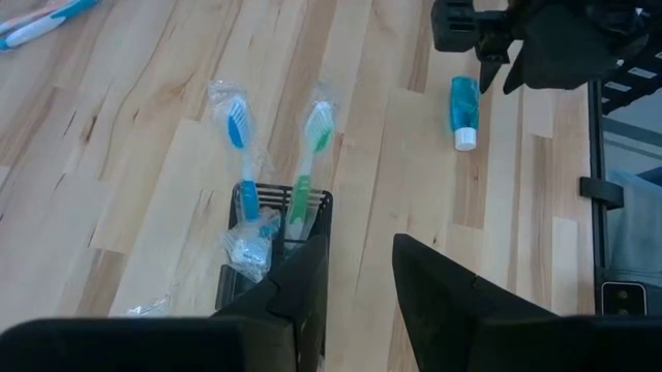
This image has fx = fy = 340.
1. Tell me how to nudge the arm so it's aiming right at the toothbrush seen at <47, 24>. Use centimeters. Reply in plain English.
Shift 31.5 centimetres to the left and 10.0 centimetres up.
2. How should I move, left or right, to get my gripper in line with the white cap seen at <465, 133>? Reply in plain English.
Right for the white cap seen at <465, 133>.
